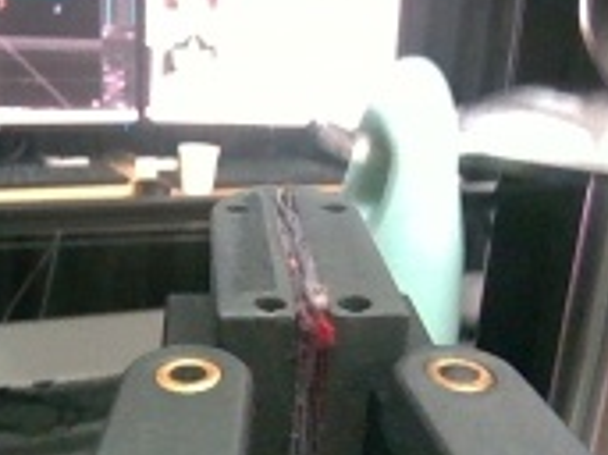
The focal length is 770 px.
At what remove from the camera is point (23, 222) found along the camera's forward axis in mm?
1018

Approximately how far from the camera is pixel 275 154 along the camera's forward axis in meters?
1.836

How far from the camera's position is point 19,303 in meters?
1.866

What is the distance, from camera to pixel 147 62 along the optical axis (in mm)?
1565

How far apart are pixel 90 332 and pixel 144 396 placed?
65.98 inches

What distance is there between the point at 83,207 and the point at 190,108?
630 mm

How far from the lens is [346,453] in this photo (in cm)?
8.6

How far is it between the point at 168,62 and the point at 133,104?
0.381ft

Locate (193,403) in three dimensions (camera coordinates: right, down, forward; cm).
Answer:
(-1.0, 1.6, 6.8)

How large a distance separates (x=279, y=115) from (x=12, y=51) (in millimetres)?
603

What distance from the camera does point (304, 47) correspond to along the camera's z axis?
5.741 feet

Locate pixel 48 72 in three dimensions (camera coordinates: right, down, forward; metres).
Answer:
(-0.505, -0.305, 1.469)

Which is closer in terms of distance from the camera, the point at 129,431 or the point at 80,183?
the point at 129,431

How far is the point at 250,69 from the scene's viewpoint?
1.692 meters

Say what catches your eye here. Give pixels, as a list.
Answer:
- pale green handle (414,183)

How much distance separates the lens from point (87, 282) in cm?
194.0
